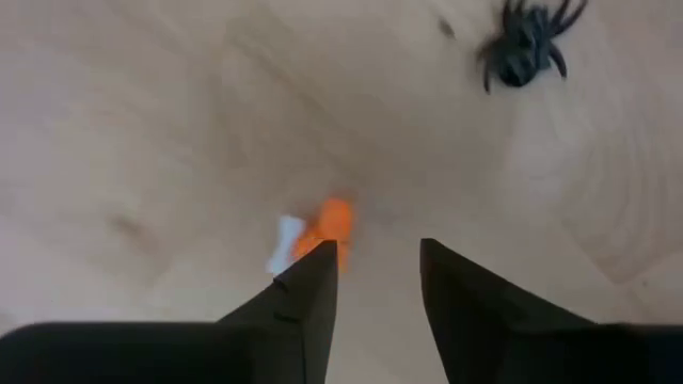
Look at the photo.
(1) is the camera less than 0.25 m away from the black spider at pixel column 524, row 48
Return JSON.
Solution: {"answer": true}
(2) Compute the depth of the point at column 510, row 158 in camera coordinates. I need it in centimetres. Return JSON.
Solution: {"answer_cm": 12.8}
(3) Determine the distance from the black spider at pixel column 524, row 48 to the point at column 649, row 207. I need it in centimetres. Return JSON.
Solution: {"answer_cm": 8.3}
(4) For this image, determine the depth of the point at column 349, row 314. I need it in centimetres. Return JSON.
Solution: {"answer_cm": 15.6}
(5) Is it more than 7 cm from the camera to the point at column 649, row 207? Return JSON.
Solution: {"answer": true}
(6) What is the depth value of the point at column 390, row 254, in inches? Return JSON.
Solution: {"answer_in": 5.7}
